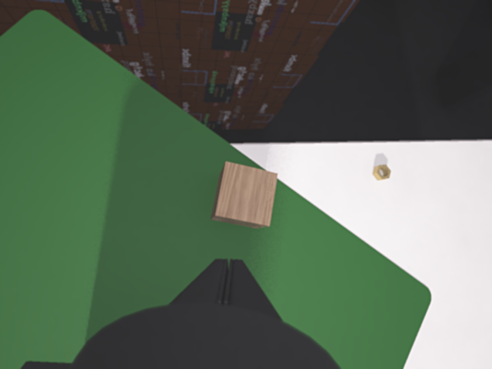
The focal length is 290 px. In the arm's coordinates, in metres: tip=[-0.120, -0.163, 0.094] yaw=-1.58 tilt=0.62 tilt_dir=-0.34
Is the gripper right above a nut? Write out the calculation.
Nut: at (384, 171)
Spot straight below the gripper: (210, 257)
Offset right in the picture ≈ 0.150 m
Offset up in the picture ≈ 0.078 m
Picture right, in the arm's axes = (cos(yaw), sin(yaw)) = (cos(-1.58), sin(-1.58)) = (-0.009, -1.000)
Picture up, in the arm's axes = (-sin(yaw), cos(yaw)) = (1.000, -0.009)
Move = offset right * picture right + offset up * picture up = 0.150 * (-0.009, -1.000) + 0.078 * (1.000, -0.009) = (0.077, -0.151) m
New position = tip + move = (-0.120, -0.163) + (0.077, -0.151) = (-0.043, -0.314) m
Distance to move = sqrt(0.077^2 + (-0.151)^2) = 0.169 m
Lined up (within 0.02 m)? 0.169 >= 0.02, so no
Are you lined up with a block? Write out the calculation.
Block: at (244, 196)
Spot straight below the gripper: (210, 257)
Offset right in the picture ≈ 0.017 m
Offset up in the picture ≈ 0.042 m
Picture right, in the arm's axes = (cos(yaw), sin(yaw)) = (cos(-1.58), sin(-1.58)) = (-0.009, -1.000)
Picture up, in the arm's axes = (-sin(yaw), cos(yaw)) = (1.000, -0.009)
Move = offset right * picture right + offset up * picture up = 0.017 * (-0.009, -1.000) + 0.042 * (1.000, -0.009) = (0.042, -0.017) m
New position = tip + move = (-0.120, -0.163) + (0.042, -0.017) = (-0.078, -0.180) m
Distance to move = sqrt(0.042^2 + (-0.017)^2) = 0.045 m
Lined up (within 0.02 m)? 0.045 >= 0.02, so no
